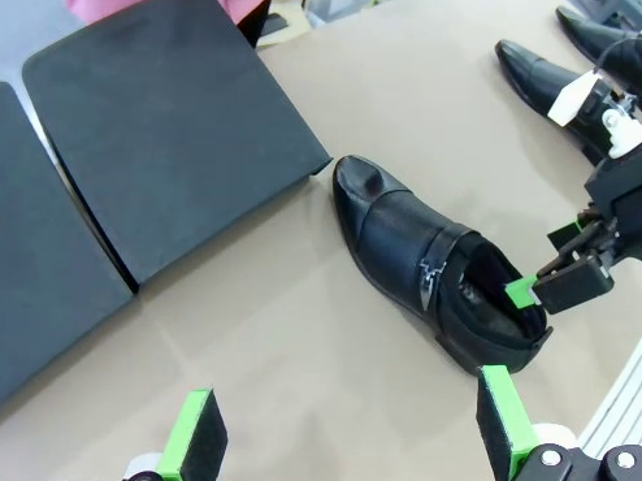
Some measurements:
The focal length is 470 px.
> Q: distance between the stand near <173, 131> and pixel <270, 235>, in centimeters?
14.2
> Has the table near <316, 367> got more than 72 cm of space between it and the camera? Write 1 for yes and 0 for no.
0
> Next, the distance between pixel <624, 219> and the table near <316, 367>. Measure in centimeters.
29.4
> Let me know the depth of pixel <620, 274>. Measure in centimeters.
53.3
